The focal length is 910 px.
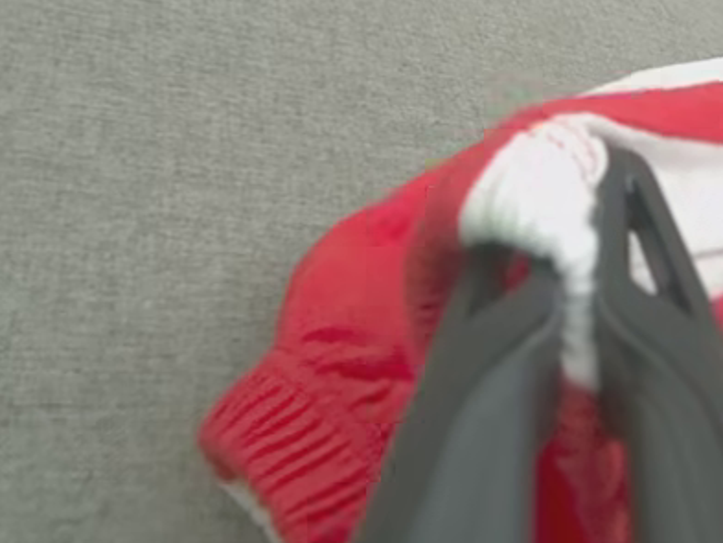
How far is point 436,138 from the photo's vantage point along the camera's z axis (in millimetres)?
238

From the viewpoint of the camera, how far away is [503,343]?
0.076 meters

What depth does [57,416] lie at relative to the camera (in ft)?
0.570

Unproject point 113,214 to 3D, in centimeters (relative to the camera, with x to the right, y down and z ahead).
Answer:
(-4.8, -1.2, 19.9)

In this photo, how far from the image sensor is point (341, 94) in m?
0.238

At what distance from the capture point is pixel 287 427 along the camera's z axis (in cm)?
16.7

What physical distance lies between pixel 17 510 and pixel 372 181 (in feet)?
0.323

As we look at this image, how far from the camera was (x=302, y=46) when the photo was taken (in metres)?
0.245

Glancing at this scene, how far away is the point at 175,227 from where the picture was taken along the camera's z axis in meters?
0.201

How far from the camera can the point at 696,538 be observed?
6.0 cm

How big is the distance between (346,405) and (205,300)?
0.149ft

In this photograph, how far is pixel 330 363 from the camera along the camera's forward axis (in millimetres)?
169

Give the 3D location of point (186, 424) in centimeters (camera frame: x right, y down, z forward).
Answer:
(-2.9, 2.6, 17.9)

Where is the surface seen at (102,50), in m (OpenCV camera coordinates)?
(-0.059, -0.052, 0.224)
